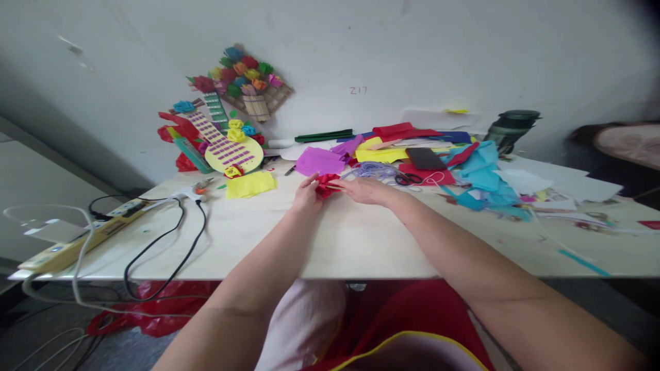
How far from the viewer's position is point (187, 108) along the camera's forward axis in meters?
0.556

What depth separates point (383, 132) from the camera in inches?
23.55

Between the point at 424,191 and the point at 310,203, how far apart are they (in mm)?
289

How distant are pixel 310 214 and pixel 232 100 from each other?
0.700 m

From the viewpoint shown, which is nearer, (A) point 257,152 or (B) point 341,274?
(B) point 341,274

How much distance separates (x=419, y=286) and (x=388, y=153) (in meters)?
0.475

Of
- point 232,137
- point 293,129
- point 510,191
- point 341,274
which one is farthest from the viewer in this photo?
point 293,129

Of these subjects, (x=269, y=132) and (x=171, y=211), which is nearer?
(x=171, y=211)

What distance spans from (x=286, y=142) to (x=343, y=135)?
254 mm

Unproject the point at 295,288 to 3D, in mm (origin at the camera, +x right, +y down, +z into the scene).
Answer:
(-52, 245, 284)

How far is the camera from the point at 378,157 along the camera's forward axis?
548 millimetres

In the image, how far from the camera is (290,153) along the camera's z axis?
65.0cm

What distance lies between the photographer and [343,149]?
56.9 centimetres

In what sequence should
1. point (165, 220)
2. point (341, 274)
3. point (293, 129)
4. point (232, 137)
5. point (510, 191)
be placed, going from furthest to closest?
point (293, 129), point (232, 137), point (165, 220), point (510, 191), point (341, 274)

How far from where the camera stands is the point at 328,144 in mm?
667

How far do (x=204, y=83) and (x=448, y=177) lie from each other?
84.9cm

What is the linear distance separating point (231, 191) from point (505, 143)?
2.687 ft

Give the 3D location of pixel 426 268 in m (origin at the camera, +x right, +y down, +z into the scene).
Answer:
(0.154, 0.171, 0.245)

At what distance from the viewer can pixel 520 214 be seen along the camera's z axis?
1.030ft

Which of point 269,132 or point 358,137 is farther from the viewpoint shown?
point 269,132

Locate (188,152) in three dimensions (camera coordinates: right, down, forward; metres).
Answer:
(-0.450, -0.139, 0.535)

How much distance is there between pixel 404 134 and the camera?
1.994 ft

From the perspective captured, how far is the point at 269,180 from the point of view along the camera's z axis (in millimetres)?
515
